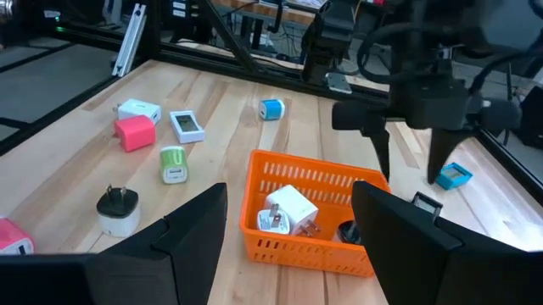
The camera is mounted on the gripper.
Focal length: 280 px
In order to align with the round black-topped plug, should the arm translate left or right? Return JSON.
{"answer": "left"}
If the hand keeps moving straight where it points, how far until the fingertips are level with the green-and-white charger, in millimetres? Return JSON.
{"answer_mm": 187}
What's the lateral misalignment of the green-and-white charger relative to the jaws, in millimetres? Return JSON. Count left as positive.
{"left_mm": 118}
How far must the end effector move forward until its tips are level with the pink block, in millimetres? Return JSON.
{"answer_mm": 228}
how far till the fingertips are even with the round black-topped plug
Report lengths in millimetres. Return JSON.
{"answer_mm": 110}
How far does the TCP still need to travel forward to reach the level of the white blocky plug adapter, in millimetres? Return JSON.
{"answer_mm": 150}
